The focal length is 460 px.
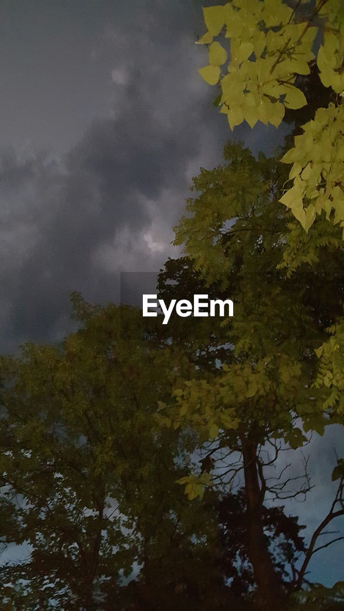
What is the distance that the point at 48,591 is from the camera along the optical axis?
8.74 meters

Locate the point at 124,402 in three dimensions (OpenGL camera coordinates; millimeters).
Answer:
(-997, -2040, -9664)

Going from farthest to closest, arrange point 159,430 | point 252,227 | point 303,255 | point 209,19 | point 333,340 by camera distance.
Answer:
point 159,430, point 252,227, point 303,255, point 333,340, point 209,19

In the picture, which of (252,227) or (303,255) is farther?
(252,227)

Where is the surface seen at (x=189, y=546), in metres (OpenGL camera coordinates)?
(0.36, -4.99, -9.51)

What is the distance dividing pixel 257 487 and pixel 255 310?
4.52 m

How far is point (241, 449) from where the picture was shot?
7.47 metres

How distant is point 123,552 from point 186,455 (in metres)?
2.21

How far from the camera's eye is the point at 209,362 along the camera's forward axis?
9328 millimetres

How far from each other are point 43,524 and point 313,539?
5.59 m

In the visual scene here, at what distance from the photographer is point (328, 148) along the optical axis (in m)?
1.59

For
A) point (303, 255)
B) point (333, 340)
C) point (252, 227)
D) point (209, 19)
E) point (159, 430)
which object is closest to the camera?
point (209, 19)

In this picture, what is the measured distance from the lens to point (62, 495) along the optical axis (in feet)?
31.2

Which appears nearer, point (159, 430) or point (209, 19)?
point (209, 19)

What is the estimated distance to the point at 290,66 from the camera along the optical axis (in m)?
1.47

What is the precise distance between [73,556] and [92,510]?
3.45 feet

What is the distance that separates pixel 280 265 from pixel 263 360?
3.68 feet

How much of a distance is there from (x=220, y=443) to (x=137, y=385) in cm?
222

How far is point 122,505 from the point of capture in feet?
28.2

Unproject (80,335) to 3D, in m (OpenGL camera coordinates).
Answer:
(-2.02, -0.65, -10.09)

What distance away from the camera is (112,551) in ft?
30.2

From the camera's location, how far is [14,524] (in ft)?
31.4
